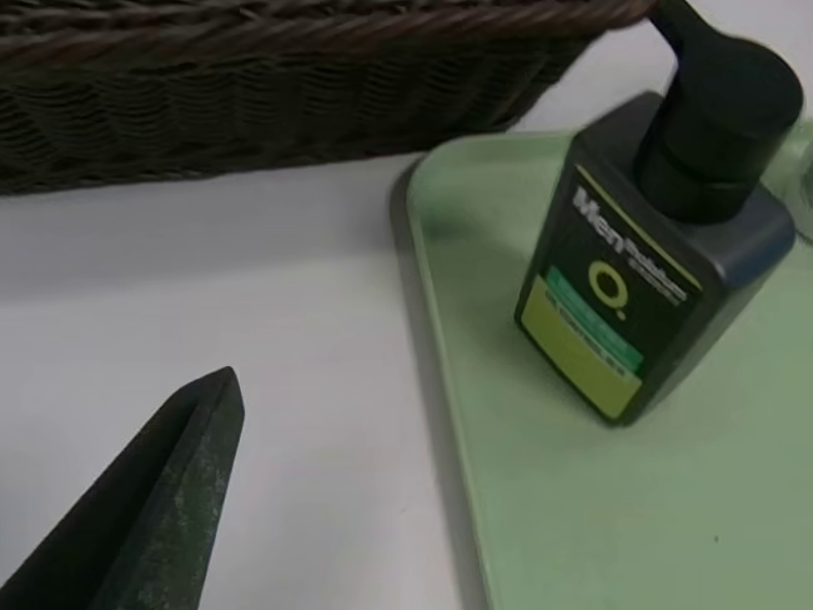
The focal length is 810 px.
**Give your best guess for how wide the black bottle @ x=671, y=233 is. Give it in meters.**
~0.064 m

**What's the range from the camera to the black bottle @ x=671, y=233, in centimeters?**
~21.3 cm

